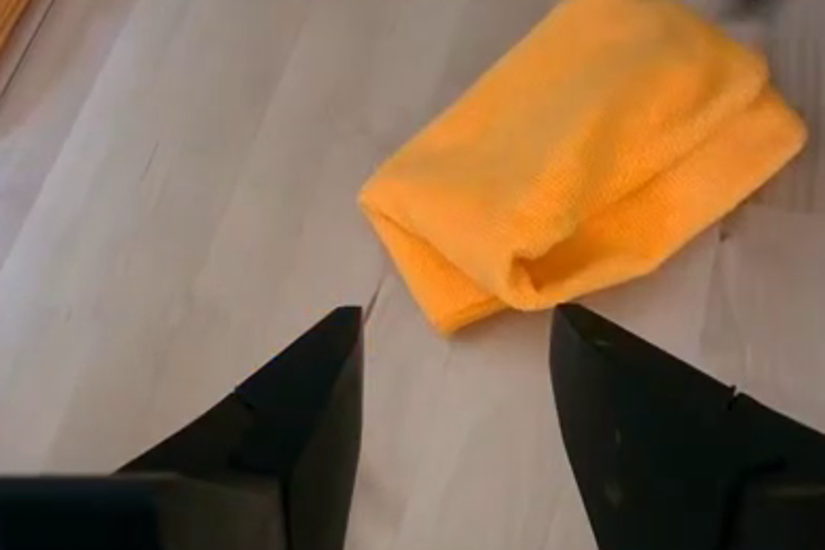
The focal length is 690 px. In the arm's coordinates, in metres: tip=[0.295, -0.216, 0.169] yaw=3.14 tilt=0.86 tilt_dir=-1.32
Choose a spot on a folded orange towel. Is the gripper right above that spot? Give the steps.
Folded orange towel: at (591, 153)
Where the gripper would land: (541, 478)
Gap right in the picture ≈ 0.035 m
Gap up in the picture ≈ 0.112 m
Picture right, in the arm's axes = (cos(yaw), sin(yaw)) = (cos(3.14), sin(3.14)) = (-1.000, 0.002)
Picture up, in the arm's axes = (-sin(yaw), cos(yaw)) = (-0.002, -1.000)
Move = gap right × picture right + gap up × picture up = 0.035 × (-1.000, 0.002) + 0.112 × (-0.002, -1.000) = (-0.035, -0.112) m
New position = tip + move = (0.295, -0.216) + (-0.035, -0.112) = (0.260, -0.328) m
Length of the move = √((-0.035)² + (-0.112)²) = 0.117 m
Lined up (within 0.02 m)? 0.117 ≥ 0.02, so no
